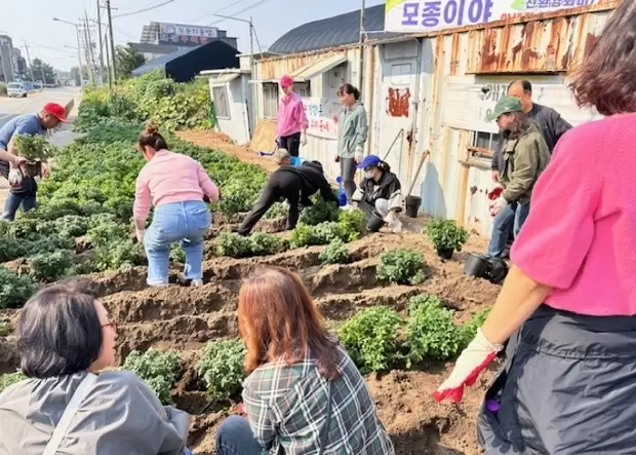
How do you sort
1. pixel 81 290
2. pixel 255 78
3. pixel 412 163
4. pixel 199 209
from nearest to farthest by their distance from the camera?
pixel 81 290, pixel 199 209, pixel 412 163, pixel 255 78

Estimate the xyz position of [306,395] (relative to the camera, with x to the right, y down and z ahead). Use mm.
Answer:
(-50, 719, 2109)

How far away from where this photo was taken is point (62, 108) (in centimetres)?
642

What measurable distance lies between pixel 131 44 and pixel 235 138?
4215 cm

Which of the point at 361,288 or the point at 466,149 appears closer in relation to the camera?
the point at 361,288

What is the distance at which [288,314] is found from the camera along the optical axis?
2.18 meters

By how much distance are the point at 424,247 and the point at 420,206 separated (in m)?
2.14

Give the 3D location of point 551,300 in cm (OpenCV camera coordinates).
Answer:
(64, 20, 136)

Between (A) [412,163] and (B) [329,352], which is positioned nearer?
(B) [329,352]

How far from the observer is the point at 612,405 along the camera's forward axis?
1312 millimetres

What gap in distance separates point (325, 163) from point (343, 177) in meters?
4.08

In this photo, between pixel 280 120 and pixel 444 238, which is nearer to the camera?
pixel 444 238

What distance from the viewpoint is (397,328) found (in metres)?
4.04

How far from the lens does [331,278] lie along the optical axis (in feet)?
17.9

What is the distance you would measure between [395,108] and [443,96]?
1.38 meters

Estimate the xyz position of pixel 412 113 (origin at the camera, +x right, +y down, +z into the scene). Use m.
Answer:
(1.60, -1.91, 8.30)

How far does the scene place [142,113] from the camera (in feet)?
87.4

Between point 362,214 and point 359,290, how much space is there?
1.60 m

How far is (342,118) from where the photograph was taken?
7969mm

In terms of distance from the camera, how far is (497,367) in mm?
3705

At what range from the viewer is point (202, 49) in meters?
30.1

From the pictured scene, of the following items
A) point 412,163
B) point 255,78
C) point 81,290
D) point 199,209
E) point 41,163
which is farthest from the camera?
point 255,78

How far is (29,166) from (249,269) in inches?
128
